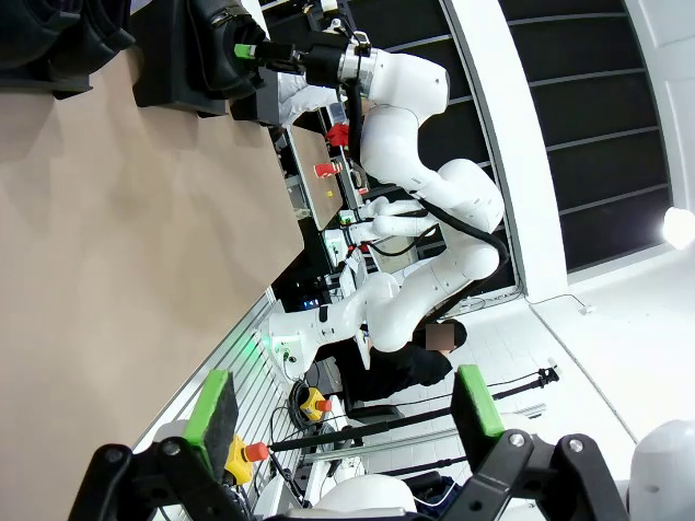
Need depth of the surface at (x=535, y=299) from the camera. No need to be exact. 4.1m
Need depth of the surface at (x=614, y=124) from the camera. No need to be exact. 3.5m
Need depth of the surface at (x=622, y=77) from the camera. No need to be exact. 3.3m
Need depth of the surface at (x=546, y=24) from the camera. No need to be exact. 3.3m
